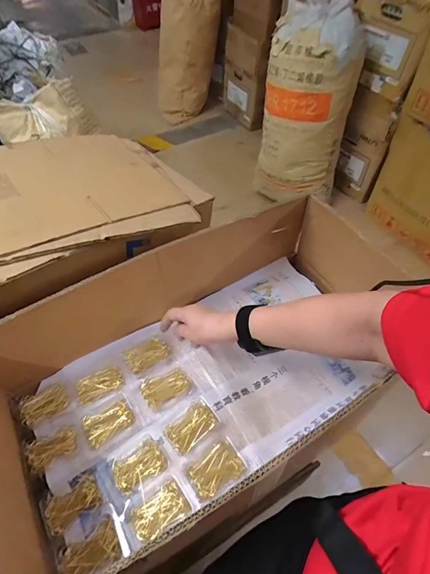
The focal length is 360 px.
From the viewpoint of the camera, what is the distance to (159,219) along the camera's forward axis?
2.049 feet

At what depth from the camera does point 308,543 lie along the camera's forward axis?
36.2 centimetres

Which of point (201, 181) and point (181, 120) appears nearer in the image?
point (201, 181)

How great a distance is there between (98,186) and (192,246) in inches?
9.16

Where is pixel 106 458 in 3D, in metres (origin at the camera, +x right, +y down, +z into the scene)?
(-0.159, 0.253, 0.524)

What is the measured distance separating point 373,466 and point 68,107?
1452 mm

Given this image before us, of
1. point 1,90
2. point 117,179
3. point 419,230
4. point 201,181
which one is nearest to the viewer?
point 117,179

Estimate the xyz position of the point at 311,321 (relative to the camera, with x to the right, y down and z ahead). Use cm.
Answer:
(11.5, 4.2, 42.3)

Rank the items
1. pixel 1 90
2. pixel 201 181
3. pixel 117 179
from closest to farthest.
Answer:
1. pixel 117 179
2. pixel 1 90
3. pixel 201 181

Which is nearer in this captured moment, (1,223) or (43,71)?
(1,223)

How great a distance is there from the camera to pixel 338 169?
184.9 cm

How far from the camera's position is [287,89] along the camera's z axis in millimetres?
1411

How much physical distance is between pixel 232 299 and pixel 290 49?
1116mm

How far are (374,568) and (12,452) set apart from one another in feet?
1.538

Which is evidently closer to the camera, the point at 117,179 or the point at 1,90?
the point at 117,179

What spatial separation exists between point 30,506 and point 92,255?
1.293ft

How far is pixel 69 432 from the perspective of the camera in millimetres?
527

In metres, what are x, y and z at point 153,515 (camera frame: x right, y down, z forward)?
(-0.079, 0.298, 0.462)

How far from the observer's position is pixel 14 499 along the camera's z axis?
1.467ft

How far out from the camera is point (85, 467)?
51.7cm

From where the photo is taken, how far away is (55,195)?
0.632 metres

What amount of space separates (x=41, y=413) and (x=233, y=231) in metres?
0.428

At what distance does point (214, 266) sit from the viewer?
2.183ft
